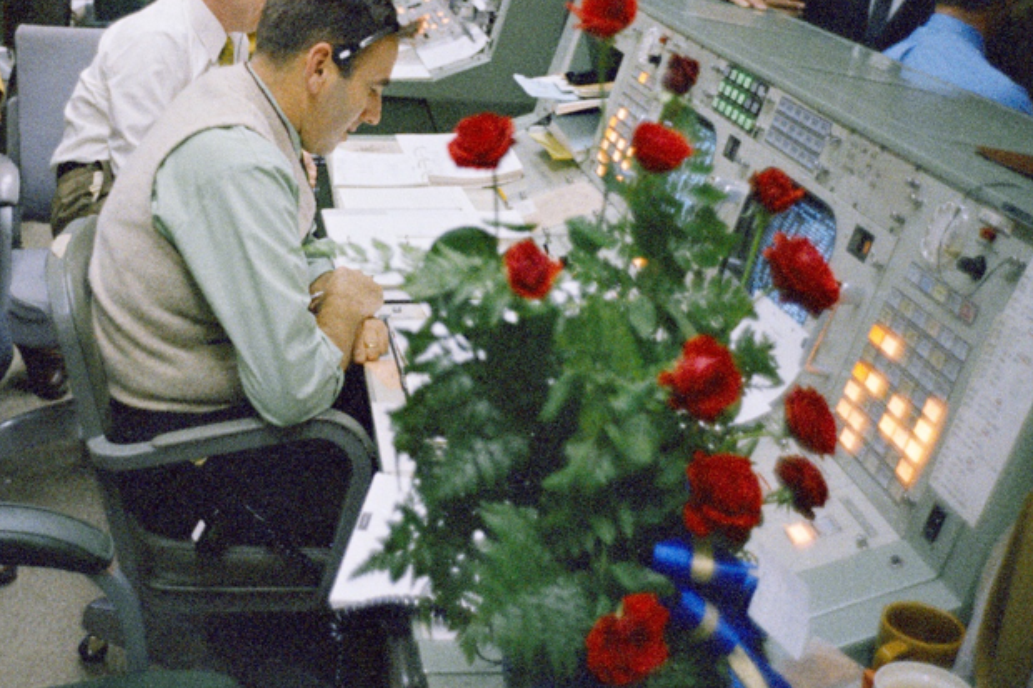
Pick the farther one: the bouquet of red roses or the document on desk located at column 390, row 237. The document on desk.
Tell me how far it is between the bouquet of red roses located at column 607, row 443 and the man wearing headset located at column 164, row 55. 1.82 m.
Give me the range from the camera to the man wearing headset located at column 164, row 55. 2.94 m.
